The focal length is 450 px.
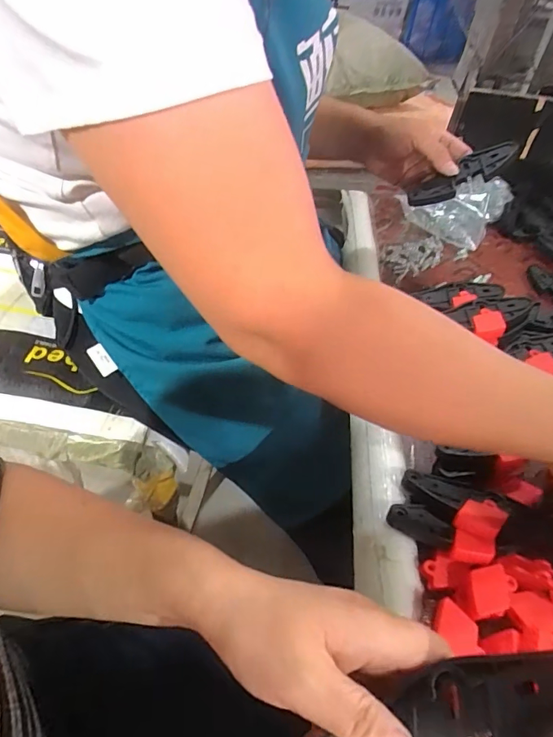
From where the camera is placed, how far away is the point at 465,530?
343 mm

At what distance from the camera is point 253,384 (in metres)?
0.470

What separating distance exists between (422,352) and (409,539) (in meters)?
0.183

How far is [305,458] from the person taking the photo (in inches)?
21.14

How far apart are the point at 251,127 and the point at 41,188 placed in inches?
8.11

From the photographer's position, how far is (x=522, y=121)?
0.648 meters

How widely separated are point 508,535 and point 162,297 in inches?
13.87

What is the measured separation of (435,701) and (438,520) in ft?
0.547

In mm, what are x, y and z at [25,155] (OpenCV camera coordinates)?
(-173, -147, 309)

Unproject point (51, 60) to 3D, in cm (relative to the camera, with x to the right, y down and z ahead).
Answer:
(-10.0, -13.8, 20.0)

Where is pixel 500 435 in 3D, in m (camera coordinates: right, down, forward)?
(0.137, 0.041, 0.273)

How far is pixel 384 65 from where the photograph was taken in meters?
1.371

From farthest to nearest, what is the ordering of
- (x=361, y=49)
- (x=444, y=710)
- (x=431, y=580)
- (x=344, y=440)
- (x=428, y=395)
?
(x=361, y=49) → (x=344, y=440) → (x=431, y=580) → (x=428, y=395) → (x=444, y=710)

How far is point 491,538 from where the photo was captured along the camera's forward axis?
1.104ft

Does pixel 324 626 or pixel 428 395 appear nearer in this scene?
pixel 324 626

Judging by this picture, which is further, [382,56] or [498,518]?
[382,56]

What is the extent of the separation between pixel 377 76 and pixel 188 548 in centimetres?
159.0

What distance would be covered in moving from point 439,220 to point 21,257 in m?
0.547

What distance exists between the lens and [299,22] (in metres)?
0.303

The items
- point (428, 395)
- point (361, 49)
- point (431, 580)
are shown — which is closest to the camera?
point (428, 395)

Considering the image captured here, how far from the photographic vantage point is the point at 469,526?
0.344 meters

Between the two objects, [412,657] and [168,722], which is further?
[168,722]

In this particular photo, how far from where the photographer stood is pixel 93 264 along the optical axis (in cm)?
40.0
